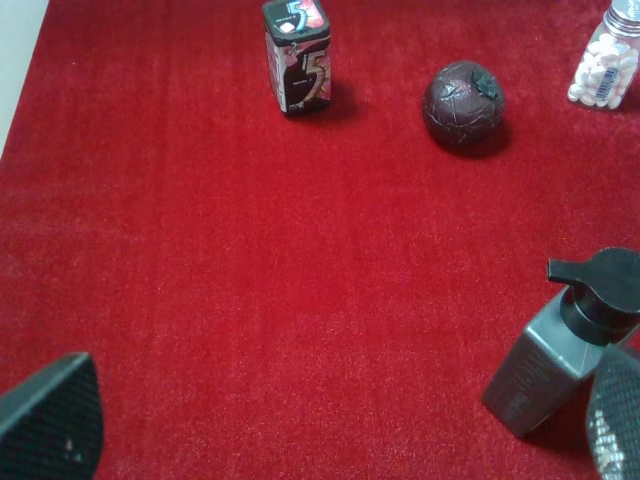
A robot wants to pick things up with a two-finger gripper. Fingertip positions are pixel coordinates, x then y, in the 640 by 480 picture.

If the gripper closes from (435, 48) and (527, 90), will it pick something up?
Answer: No

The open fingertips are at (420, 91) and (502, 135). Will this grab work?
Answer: Yes

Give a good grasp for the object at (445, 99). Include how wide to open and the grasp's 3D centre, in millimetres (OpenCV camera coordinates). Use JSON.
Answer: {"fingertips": [[407, 101], [515, 124]], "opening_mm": 81, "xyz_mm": [102, -99, 459]}

